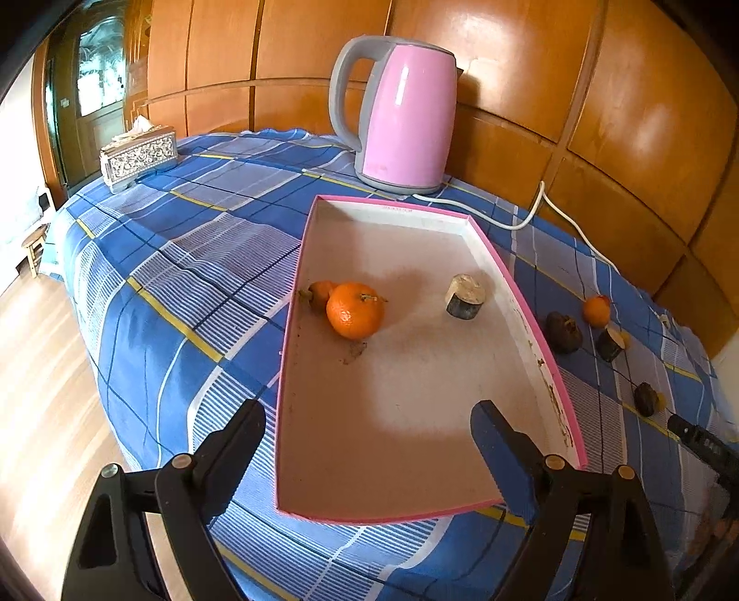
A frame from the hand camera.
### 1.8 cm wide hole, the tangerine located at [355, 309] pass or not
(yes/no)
no

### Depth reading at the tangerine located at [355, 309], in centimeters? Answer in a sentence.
The tangerine located at [355, 309] sits about 17.7 cm away.

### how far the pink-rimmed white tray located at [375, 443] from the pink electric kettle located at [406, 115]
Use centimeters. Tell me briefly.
Best guess: 37.8 cm.

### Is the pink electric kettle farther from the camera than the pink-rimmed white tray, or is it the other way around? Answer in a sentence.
The pink electric kettle is deeper.

